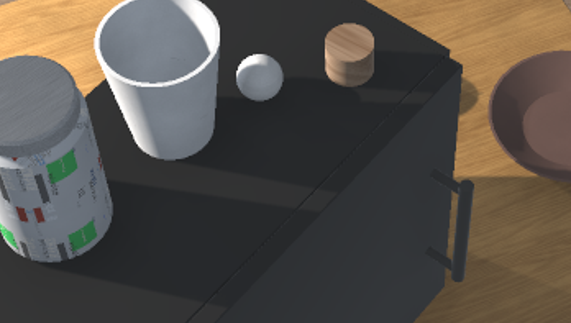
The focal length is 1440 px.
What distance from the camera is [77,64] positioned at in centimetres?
141.1

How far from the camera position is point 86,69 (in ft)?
4.617

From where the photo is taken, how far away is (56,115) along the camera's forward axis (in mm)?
825

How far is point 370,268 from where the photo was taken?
3.486ft

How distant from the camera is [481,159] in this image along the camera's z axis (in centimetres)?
132.3

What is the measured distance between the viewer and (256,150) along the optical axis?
3.155ft

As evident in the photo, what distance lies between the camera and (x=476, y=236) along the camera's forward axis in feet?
4.183

